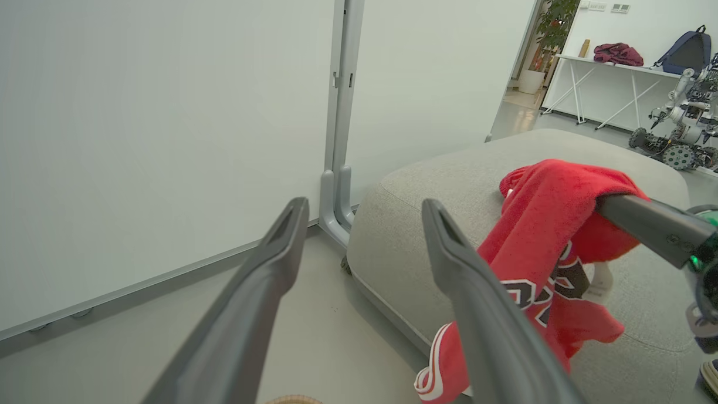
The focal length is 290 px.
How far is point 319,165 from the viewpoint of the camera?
2.593ft

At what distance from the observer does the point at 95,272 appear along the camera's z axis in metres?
0.527

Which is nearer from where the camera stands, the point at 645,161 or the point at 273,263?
the point at 273,263

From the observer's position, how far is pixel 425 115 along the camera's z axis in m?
1.014

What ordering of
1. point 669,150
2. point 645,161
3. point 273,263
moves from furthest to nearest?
point 669,150, point 645,161, point 273,263

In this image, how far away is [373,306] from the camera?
723 mm

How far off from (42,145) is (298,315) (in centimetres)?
55.3

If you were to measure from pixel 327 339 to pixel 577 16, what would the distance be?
4.355 metres

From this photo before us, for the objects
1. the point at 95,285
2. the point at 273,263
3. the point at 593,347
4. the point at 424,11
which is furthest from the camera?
the point at 424,11

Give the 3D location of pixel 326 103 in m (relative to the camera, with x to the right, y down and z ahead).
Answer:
(-0.080, -0.248, 0.714)

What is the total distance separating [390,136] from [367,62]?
26.2cm

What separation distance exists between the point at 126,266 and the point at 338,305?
0.458 m

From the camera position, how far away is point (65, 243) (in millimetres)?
473

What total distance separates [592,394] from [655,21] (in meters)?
4.137

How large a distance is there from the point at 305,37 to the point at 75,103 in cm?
42.2

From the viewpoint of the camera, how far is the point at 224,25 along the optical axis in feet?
1.597

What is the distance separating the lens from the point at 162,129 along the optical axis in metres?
0.498

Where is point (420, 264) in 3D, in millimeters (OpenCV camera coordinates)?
(107, 106, 495)

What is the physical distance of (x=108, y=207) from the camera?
1.623 feet

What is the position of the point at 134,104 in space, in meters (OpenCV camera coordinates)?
(-0.369, -0.160, 0.452)

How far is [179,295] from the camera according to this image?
67.1 cm

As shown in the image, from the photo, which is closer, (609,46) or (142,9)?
(142,9)

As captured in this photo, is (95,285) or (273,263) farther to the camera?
(95,285)
